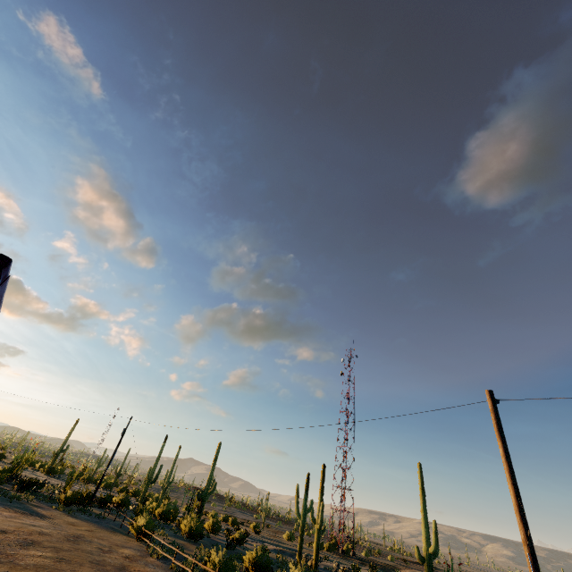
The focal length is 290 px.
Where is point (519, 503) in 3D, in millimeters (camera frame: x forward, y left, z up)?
(7098, -5800, -5401)

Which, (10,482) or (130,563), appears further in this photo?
(10,482)

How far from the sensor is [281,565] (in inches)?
1048

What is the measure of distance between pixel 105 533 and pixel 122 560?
901cm

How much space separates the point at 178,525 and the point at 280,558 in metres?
12.1

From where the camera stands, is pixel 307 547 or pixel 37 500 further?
pixel 307 547

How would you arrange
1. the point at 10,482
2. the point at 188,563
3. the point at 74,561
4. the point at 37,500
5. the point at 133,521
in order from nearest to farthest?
the point at 74,561 < the point at 188,563 < the point at 133,521 < the point at 37,500 < the point at 10,482

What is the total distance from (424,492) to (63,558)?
2707 cm

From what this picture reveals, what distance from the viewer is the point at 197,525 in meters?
28.2

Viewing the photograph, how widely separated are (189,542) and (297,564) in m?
11.4

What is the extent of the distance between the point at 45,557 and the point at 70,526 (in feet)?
36.3

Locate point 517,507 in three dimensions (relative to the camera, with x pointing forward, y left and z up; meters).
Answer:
(7.07, -5.74, -5.47)

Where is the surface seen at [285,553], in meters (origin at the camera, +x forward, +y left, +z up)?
(37.09, 0.06, -34.72)

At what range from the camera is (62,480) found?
5481 centimetres

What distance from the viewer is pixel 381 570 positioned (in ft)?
194

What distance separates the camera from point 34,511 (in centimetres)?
2192

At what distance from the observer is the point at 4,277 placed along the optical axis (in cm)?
389

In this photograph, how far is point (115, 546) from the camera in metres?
18.0

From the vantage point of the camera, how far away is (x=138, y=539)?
70.4 feet

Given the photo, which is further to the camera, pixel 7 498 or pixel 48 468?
pixel 48 468

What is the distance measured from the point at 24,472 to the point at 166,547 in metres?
51.0

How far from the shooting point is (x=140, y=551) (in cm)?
1848

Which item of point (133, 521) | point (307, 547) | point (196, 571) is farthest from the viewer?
point (307, 547)
